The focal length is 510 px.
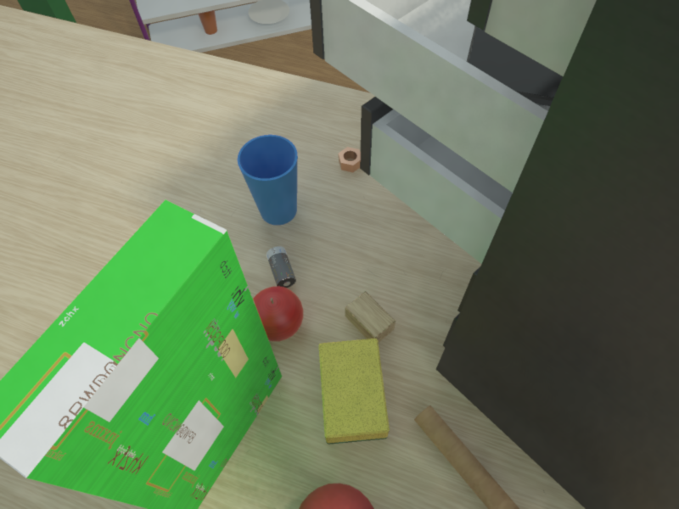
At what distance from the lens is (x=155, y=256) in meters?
0.329

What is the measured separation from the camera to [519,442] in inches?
21.82

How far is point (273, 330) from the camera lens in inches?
23.17

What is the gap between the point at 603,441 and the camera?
16.51 inches

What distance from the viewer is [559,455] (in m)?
0.497

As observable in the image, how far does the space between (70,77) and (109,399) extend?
77.9cm

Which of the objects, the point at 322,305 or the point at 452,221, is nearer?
the point at 452,221

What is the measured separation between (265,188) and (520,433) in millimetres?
401

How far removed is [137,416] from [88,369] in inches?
2.56

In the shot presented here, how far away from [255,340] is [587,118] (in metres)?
0.335

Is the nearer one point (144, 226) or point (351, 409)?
point (144, 226)

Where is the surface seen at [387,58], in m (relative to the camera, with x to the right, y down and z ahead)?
(0.034, -0.139, 0.366)

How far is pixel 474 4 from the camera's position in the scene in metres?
0.280

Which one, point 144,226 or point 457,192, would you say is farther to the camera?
point 457,192

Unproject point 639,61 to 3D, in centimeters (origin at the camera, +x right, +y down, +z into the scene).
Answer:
(12.3, -7.9, 21.0)

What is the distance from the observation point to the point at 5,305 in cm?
66.4

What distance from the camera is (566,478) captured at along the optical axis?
0.518 m
